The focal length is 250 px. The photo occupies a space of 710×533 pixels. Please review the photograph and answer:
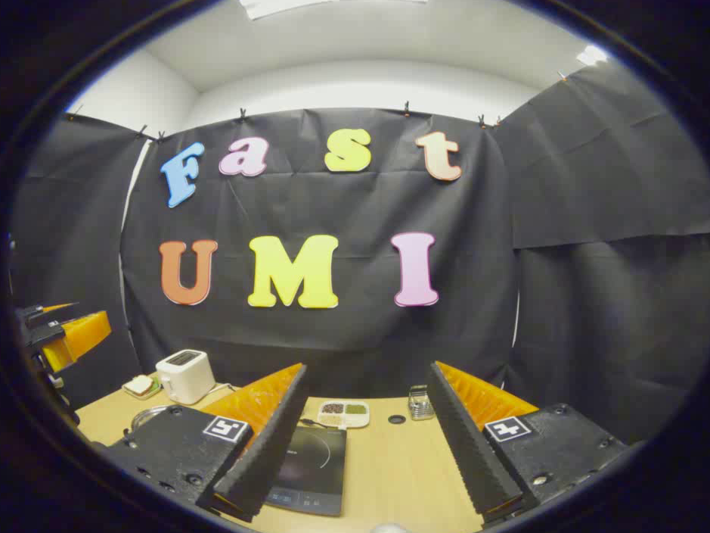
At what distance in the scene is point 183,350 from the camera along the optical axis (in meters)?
0.728

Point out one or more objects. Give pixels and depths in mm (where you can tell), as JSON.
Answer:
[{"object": "cooktop", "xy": [311, 469]}, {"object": "white toaster", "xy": [185, 376], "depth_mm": 572}, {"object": "divided white dish", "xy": [343, 412], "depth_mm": 641}, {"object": "small metal rack", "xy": [419, 403], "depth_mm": 580}]

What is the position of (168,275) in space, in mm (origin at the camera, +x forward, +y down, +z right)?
(872, 39, -846)

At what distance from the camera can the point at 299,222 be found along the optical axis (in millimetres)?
943

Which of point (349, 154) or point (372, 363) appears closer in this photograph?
point (372, 363)

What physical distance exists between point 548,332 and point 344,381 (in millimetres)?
801

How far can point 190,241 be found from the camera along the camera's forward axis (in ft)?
2.975

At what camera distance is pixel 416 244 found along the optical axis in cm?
91.4

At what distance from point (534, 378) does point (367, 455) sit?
69.1cm

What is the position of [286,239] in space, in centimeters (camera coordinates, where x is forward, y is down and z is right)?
(92.8, -12.0, -26.7)

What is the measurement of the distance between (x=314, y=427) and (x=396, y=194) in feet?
3.258

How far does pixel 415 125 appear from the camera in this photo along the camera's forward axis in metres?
1.050

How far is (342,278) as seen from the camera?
0.903 metres

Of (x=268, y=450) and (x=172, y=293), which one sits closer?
(x=268, y=450)

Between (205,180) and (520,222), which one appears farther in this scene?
(205,180)

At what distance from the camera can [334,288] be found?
897mm

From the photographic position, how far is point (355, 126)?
3.424 ft

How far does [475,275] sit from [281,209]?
842 millimetres
